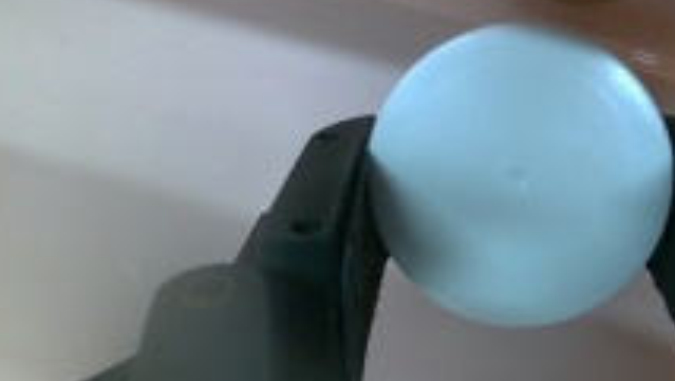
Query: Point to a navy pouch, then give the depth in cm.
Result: Can't see any navy pouch
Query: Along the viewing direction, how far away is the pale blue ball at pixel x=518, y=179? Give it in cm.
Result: 8.7
